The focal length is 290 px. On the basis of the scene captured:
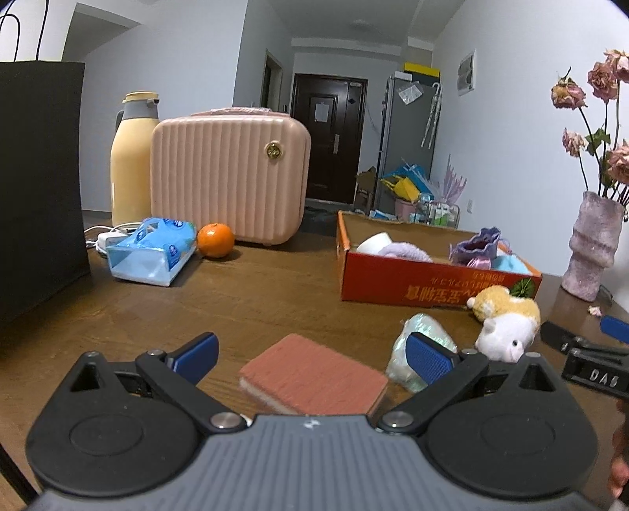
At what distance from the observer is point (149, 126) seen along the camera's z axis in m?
0.510

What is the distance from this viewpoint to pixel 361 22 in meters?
2.843

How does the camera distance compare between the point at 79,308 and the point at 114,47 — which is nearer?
the point at 79,308

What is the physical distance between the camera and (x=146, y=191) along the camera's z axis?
1.791 feet

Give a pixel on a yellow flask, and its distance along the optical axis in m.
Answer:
(132,157), 0.503 m

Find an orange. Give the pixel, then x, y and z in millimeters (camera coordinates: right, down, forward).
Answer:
(215, 240), at (-157, -36, 455)

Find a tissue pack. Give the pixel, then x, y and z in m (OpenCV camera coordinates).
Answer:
(151, 250), at (-0.213, -0.016, 0.348)

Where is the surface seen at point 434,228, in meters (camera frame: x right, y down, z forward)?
(0.251, -0.070, 0.569)

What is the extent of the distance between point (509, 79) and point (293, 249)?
1.613 metres

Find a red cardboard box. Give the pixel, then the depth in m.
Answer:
(429, 287), 0.374 m

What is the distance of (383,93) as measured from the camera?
405.9cm

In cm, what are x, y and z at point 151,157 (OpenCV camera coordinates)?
(-31.4, -20.3, 48.4)

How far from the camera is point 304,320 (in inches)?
13.39

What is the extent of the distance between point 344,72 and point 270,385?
4.961 m

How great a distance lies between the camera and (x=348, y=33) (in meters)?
3.274

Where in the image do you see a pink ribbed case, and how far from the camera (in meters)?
[230,173], 0.484 meters

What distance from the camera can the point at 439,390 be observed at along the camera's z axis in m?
0.071

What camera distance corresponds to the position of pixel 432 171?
2731 millimetres

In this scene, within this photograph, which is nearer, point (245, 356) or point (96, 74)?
point (245, 356)

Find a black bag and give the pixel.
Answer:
(39, 177)

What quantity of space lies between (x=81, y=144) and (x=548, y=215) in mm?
4510

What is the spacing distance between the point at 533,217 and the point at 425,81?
2275 mm
